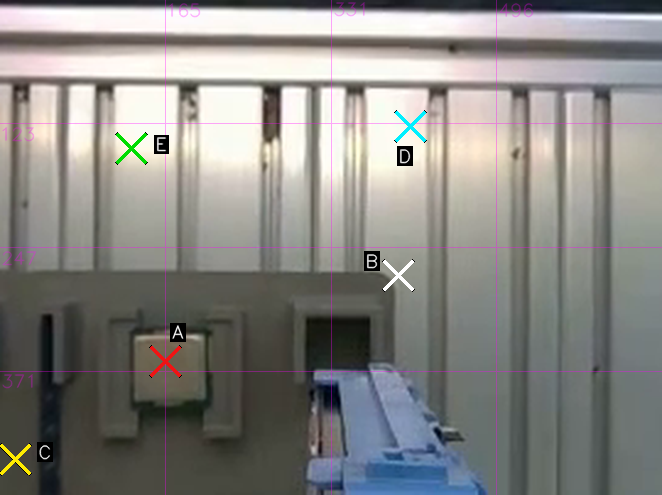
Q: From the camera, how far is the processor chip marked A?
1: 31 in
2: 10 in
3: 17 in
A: 3
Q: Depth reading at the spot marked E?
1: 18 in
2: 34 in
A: 1
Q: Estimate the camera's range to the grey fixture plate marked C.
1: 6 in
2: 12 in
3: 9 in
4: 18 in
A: 4
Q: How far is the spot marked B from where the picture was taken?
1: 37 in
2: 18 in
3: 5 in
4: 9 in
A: 2
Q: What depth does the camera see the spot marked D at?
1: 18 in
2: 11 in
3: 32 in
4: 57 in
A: 1
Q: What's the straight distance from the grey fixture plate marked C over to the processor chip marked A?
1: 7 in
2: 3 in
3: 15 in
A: 2
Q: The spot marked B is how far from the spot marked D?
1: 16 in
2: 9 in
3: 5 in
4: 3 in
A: 4
